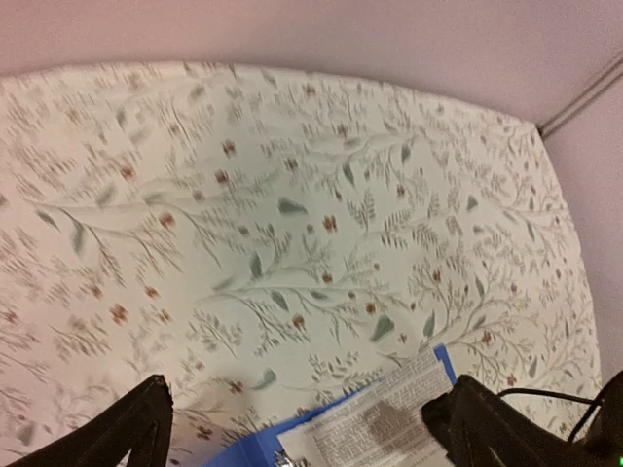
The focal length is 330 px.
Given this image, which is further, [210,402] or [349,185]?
[349,185]

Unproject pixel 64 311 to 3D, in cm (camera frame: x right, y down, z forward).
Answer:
(-23.4, 8.0, 25.2)

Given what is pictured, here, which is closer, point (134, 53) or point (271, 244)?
point (271, 244)

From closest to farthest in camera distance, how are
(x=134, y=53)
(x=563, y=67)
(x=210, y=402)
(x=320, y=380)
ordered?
(x=210, y=402) → (x=320, y=380) → (x=134, y=53) → (x=563, y=67)

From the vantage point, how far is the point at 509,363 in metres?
0.349

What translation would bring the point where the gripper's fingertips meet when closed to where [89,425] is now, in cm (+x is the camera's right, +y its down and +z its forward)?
(-5.4, -0.4, -3.4)

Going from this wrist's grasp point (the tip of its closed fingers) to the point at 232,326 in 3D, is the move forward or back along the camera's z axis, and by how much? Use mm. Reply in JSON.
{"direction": "forward", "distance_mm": 200}

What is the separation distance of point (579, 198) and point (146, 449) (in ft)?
2.426

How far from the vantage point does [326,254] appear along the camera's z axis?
0.341 m

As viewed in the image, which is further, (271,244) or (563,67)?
(563,67)

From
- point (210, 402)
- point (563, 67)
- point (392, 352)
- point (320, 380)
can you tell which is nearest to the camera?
point (210, 402)

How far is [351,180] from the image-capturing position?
381 mm

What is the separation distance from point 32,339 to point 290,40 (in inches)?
18.18

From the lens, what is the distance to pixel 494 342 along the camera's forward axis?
1.160 ft

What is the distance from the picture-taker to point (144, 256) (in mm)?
293

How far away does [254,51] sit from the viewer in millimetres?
403

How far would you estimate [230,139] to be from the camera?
1.183 feet

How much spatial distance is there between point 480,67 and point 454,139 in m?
0.139

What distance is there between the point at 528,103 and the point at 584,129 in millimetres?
151

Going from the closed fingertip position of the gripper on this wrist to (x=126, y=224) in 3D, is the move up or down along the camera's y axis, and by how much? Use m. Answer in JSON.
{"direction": "up", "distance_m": 0.057}

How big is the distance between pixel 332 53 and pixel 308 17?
73 millimetres

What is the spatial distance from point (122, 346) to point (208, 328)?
0.086m

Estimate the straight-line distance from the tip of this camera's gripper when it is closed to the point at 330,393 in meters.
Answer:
0.226

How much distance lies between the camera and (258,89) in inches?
15.62

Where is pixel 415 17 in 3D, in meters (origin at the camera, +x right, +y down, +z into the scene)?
(0.140, -0.279, 0.362)

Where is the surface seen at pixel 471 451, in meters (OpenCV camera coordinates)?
(0.048, 0.067, 0.075)

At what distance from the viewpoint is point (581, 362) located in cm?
38.2
